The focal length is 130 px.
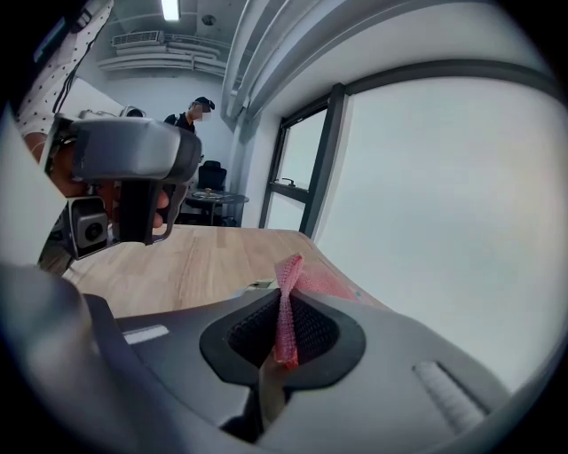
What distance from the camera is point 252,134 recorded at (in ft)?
5.388

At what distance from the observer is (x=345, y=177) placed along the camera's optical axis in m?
0.799

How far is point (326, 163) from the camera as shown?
0.845 metres

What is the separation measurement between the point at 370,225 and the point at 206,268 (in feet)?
2.455

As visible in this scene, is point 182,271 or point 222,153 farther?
point 222,153

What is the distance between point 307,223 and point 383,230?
1.650 ft

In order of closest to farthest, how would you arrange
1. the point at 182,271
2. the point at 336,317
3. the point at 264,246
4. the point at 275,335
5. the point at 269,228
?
the point at 336,317
the point at 275,335
the point at 182,271
the point at 264,246
the point at 269,228

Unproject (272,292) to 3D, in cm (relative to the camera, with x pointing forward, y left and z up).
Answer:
(9.7, 1.0, -5.4)

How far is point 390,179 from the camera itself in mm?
549

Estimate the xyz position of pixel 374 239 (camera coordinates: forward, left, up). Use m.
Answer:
(0.629, -0.467, -0.088)

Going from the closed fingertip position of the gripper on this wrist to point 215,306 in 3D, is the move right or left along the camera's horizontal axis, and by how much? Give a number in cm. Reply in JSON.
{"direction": "left", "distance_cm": 3.4}

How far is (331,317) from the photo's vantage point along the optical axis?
62 mm

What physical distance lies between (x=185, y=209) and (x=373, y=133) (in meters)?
2.948

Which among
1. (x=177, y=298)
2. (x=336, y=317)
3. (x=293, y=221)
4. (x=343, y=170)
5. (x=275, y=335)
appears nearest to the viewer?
(x=336, y=317)

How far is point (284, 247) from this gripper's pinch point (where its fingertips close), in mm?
352

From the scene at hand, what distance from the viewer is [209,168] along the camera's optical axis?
2069 millimetres

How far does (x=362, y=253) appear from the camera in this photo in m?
0.685

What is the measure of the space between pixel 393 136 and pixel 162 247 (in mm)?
1047

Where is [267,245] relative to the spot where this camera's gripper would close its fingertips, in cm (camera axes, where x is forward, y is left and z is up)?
(33.8, 5.4, -2.1)

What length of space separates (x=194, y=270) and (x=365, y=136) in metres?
1.008

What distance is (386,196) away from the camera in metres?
0.574

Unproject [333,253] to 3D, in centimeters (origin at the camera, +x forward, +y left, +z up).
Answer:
(87.4, -32.5, -20.5)

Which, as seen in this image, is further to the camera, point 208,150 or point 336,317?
point 208,150

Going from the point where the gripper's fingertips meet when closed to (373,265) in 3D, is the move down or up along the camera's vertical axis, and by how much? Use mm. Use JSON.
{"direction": "down", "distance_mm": 173}

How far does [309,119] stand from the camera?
108.8 cm

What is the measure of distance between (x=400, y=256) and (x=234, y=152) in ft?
7.672

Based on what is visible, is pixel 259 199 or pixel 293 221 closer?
pixel 293 221
